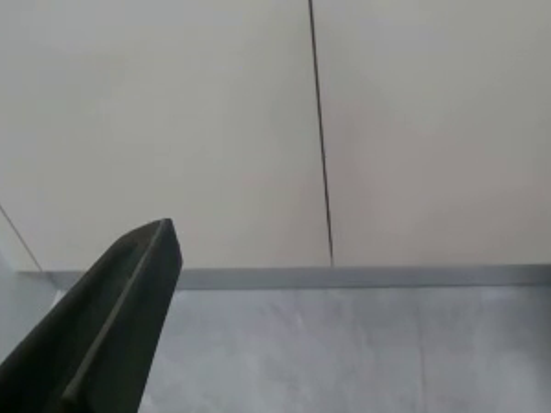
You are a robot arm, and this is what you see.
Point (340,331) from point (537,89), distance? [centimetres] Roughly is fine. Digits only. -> 48
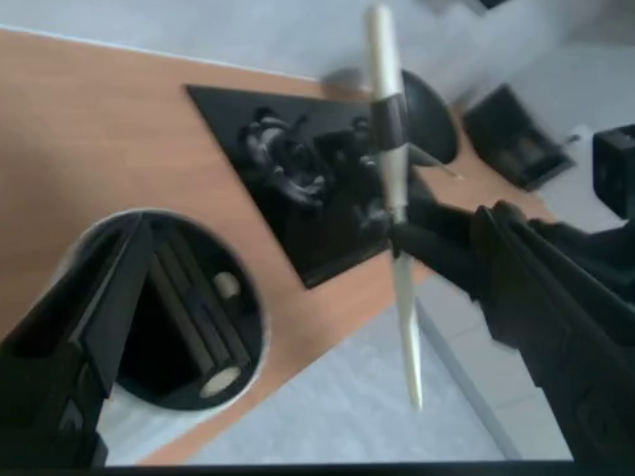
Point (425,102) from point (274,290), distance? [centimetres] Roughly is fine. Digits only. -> 78
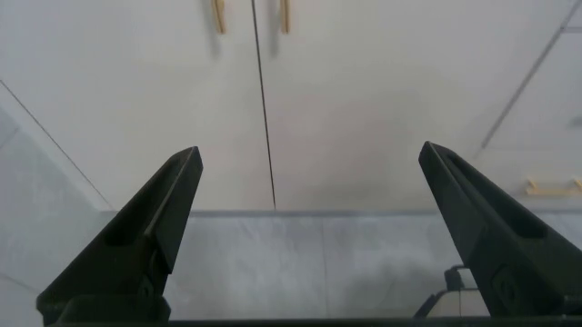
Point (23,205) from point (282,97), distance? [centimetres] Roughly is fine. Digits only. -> 55
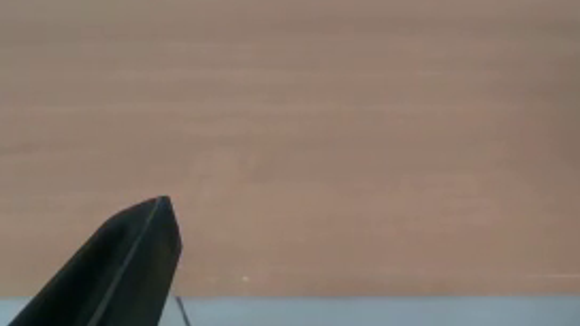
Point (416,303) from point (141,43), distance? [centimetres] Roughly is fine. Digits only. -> 32
